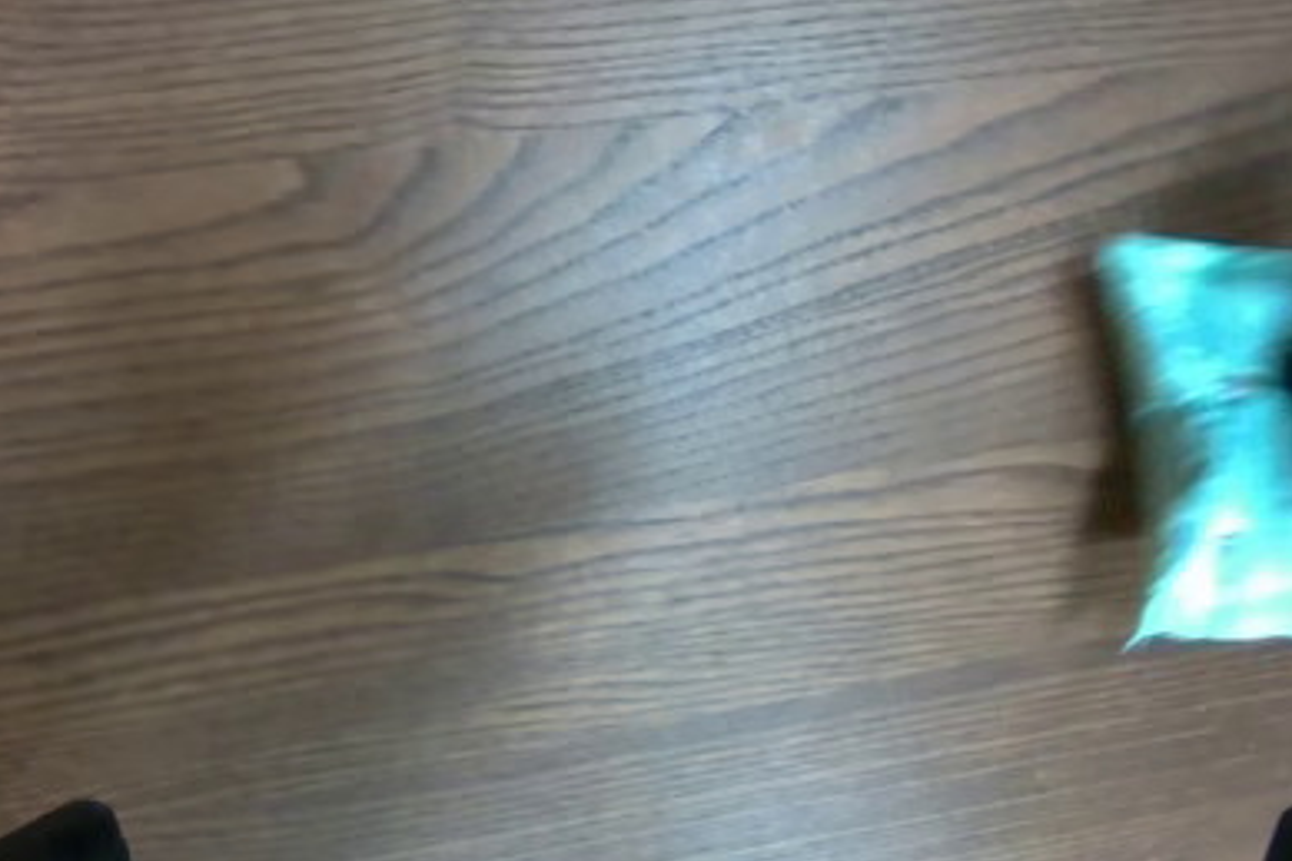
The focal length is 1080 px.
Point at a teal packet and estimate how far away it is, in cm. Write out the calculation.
Location: (1267, 506)
Edge pixels: (1255, 250), (1255, 639)
Apparent size = 639 - 250 = 389 px
Physical size ≈ 12.6 cm
Distance from the camera = focal length × physical size / apparent size = 1080 × 12.6 / 389 = 35.0 cm
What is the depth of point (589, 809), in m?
0.363
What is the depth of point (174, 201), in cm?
31.5
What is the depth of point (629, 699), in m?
0.360
